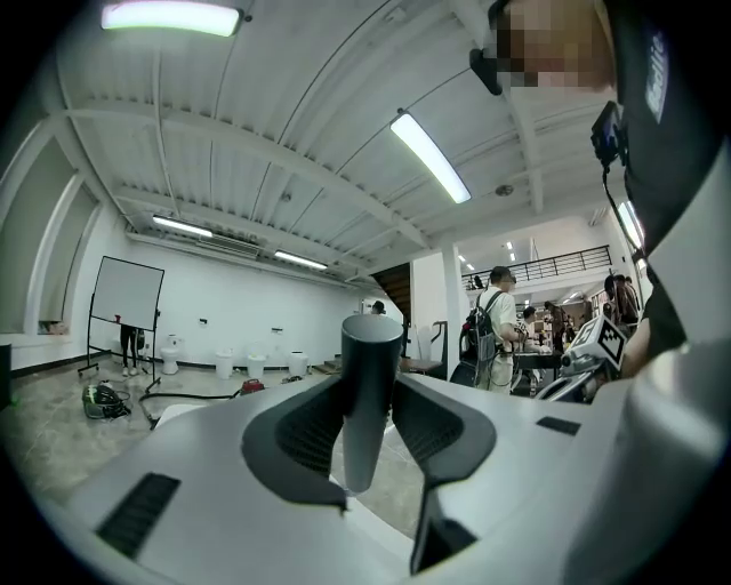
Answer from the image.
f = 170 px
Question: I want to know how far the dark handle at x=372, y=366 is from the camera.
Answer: 0.3 feet.

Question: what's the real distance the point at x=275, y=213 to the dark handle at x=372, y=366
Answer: 10.6 feet.

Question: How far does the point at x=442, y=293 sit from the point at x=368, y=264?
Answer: 6.5 feet.

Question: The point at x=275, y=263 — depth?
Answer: 14.5 feet.

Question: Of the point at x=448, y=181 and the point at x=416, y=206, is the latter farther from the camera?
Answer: Yes.

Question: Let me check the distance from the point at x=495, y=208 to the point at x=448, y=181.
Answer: 4.5 feet.

